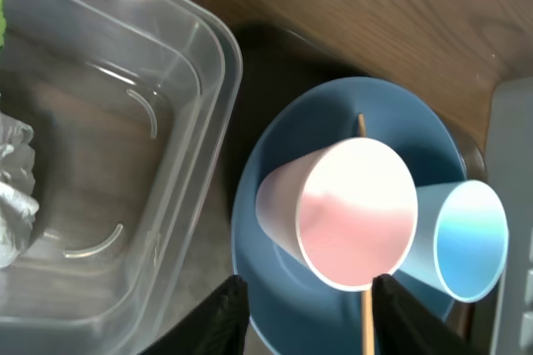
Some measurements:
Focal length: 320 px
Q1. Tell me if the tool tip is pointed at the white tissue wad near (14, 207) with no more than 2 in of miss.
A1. No

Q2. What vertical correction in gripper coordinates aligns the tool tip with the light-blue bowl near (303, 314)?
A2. 12 cm down.

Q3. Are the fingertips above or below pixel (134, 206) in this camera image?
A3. Below.

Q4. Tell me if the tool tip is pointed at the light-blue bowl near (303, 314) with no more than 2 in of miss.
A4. No

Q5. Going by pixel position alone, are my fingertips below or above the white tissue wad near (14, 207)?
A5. Below.

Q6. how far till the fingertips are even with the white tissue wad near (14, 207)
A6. 4 cm forward.

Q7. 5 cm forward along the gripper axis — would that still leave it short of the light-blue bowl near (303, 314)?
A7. Yes

